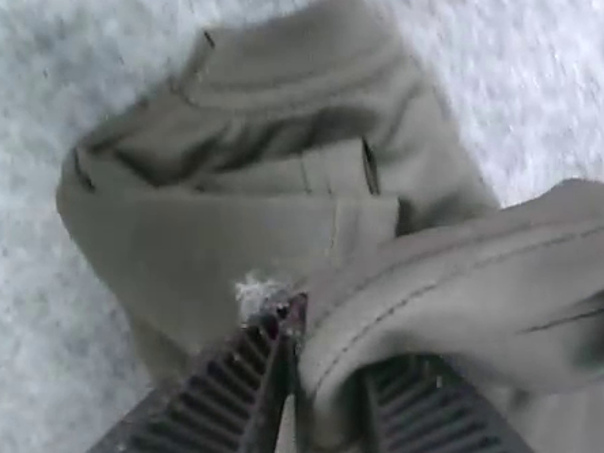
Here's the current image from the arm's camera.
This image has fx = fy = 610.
### Estimate how far from the lens the surface at x=8, y=31 is. Report lengths in mm.
202

### Estimate how far from the lens the surface at x=414, y=381 is. Report lengths in mm.
103

### Estimate how far from the lens the surface at x=588, y=136 is. Report lengths in mm.
206

